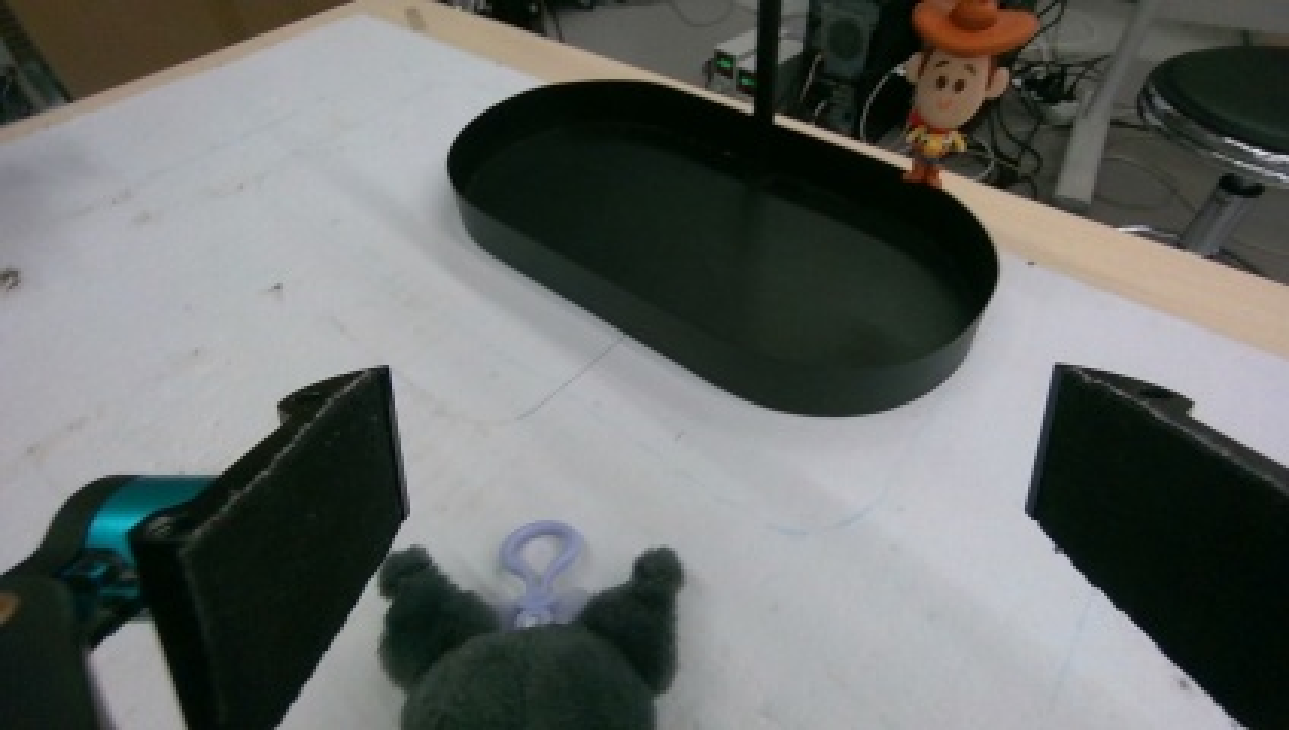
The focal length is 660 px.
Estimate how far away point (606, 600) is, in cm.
19.3
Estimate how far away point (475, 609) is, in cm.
18.9
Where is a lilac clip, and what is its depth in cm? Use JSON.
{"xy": [557, 606], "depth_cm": 21.4}
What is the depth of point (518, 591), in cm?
22.5
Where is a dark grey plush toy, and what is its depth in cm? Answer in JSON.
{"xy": [576, 676], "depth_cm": 16.1}
